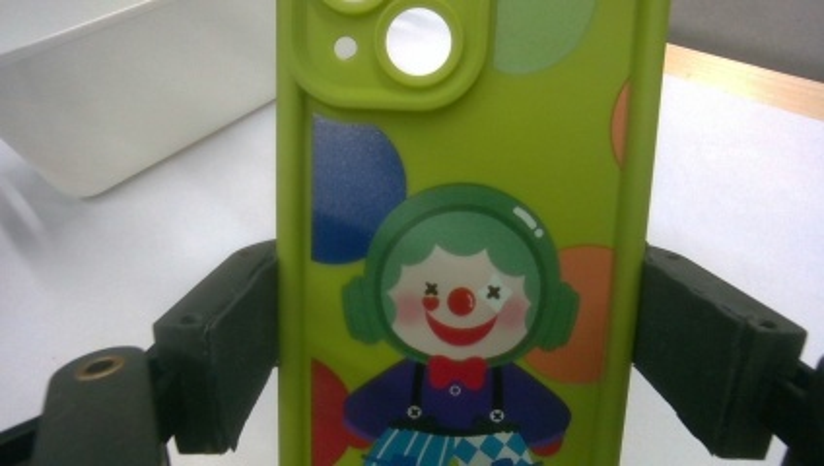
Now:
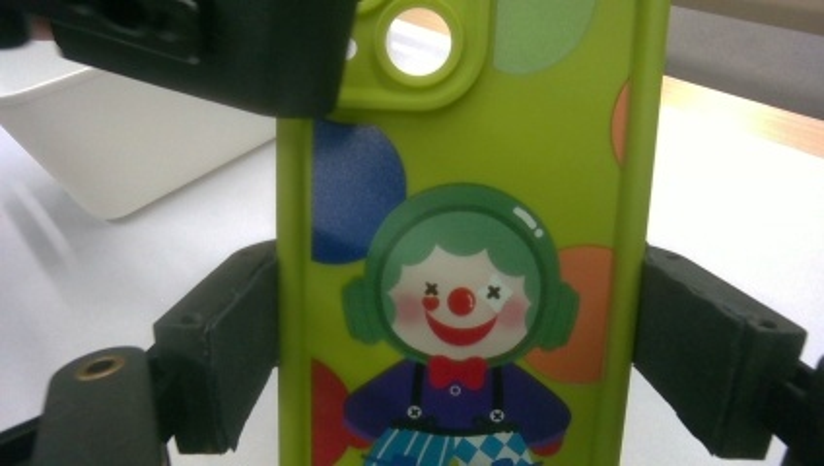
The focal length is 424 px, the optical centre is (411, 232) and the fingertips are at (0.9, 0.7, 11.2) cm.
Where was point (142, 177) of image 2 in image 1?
[117, 154]
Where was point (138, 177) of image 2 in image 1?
[116, 153]
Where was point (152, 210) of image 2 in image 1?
[131, 186]
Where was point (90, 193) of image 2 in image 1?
[62, 171]
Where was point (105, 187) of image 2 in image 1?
[79, 164]
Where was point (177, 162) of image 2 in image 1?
[156, 136]
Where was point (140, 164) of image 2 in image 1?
[114, 139]
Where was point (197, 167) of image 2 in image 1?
[178, 141]
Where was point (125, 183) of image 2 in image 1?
[101, 159]
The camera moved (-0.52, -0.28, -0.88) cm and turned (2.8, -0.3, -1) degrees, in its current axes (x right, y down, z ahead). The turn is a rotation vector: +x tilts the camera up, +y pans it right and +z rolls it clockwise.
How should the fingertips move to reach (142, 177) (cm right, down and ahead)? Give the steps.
Match in image 1: (117, 154)
Lens distortion: small
Without the rotation = (117, 154) rotated by (-2.8, 0.3, 1) degrees = (124, 170)
Shift in x = 124 - 142 = -18 px
Pixels from centre = 124 - 411 = -287 px
Depth = (focal length * move right - pixels from centre * move ahead) / shift = (424 * (-0.52) - (-287) * (-0.88)) / (-18) = (-220.48 - 252.56) / (-18) = -473.04 / (-18) = 26.3 cm
Right of the camera = (x - centre x) * depth / focal length = (142 - 411) * 26.3 / 424 = -16.7 cm
Down from the camera = (y - centre y) * depth / focal length = (177 - 232) * 26.3 / 424 = -3.4 cm
From the fingertips = (right, down, depth) - fingertips = (-16.7, -3.4, 26.3) - (0.9, 0.7, 11.2) = (-17.6, -4.1, 15.1) cm
Between the fingers? no
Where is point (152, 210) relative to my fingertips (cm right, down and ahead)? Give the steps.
Match in image 1: (131, 186)
Lens distortion: small
Without the rotation = (131, 186) rotated by (-2.8, 0.3, 1) degrees = (136, 202)
Shift in x = 136 - 152 = -16 px
Pixels from centre = 136 - 411 = -275 px
Depth = (focal length * move right - pixels from centre * move ahead) / shift = (424 * (-0.52) - (-275) * (-0.88)) / (-16) = (-220.48 - 242) / (-16) = -462.48 / (-16) = 28.9 cm
Right of the camera = (x - centre x) * depth / focal length = (152 - 411) * 28.9 / 424 = -17.7 cm
Down from the camera = (y - centre y) * depth / focal length = (210 - 232) * 28.9 / 424 = -1.5 cm
From the fingertips = (right, down, depth) - fingertips = (-17.7, -1.5, 28.9) - (0.9, 0.7, 11.2) = (-18.6, -2.2, 17.7) cm
Between the fingers? no
